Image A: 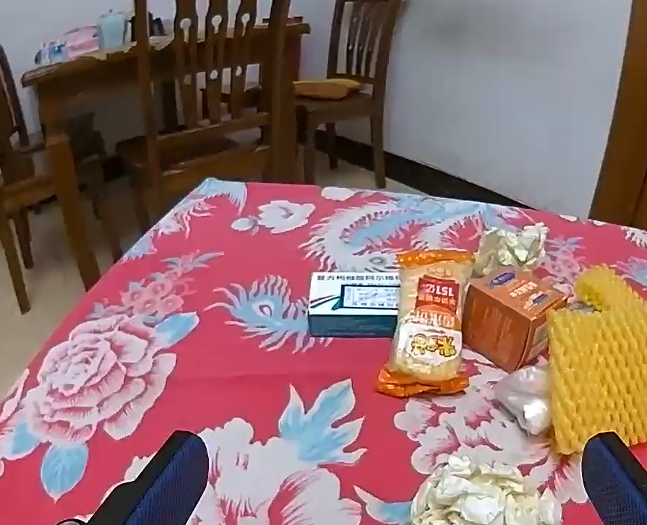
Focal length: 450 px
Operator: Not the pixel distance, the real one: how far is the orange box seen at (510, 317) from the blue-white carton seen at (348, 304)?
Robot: Straight line: 0.103 metres.
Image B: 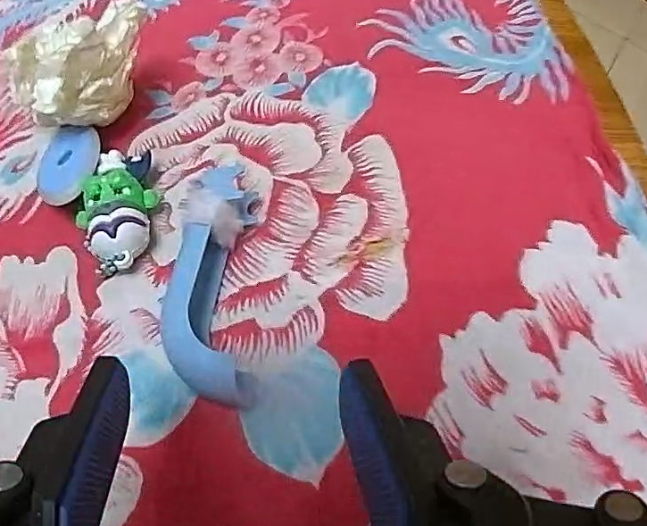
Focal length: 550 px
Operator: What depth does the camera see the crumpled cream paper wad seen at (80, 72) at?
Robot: Looks like 0.174 metres.
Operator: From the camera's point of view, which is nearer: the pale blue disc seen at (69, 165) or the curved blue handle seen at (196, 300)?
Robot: The curved blue handle is nearer.
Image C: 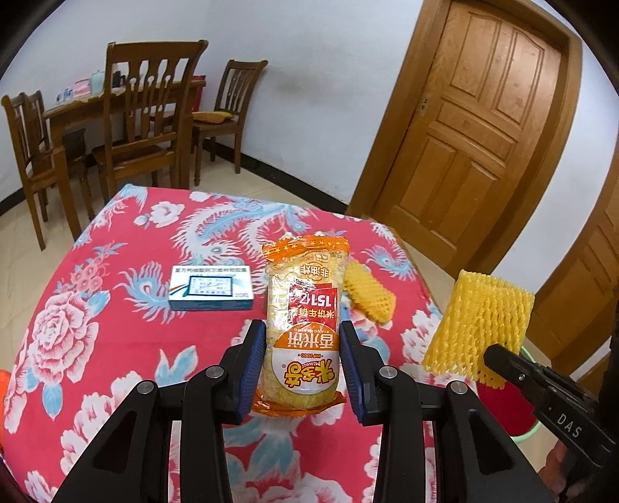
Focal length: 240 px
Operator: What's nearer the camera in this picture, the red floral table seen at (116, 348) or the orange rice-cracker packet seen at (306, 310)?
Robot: I'd say the orange rice-cracker packet.
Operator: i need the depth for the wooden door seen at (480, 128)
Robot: Estimated at 0.950 metres.
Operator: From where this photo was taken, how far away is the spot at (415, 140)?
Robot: It's about 1.258 metres away.
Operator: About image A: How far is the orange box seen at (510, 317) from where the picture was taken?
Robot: Roughly 0.240 metres from the viewpoint.
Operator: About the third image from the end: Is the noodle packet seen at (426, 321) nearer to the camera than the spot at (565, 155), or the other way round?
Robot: The noodle packet seen at (426, 321) is closest.
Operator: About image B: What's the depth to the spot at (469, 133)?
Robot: It's roughly 0.201 metres from the lens.
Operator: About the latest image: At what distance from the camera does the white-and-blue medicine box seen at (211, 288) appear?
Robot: I'd estimate 0.233 metres.
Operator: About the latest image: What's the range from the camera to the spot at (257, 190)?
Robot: The depth is 1.608 metres.
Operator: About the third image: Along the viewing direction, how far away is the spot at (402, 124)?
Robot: Its depth is about 1.147 metres.
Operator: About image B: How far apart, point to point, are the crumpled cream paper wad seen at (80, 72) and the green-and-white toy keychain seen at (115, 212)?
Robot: Looks like 0.056 metres.
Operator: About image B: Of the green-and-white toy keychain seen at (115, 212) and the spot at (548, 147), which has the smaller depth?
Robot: It's the green-and-white toy keychain seen at (115, 212).
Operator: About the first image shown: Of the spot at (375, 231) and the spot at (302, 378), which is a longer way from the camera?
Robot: The spot at (375, 231) sits farther back.
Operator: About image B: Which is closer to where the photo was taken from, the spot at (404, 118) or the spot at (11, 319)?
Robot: The spot at (11, 319) is nearer.
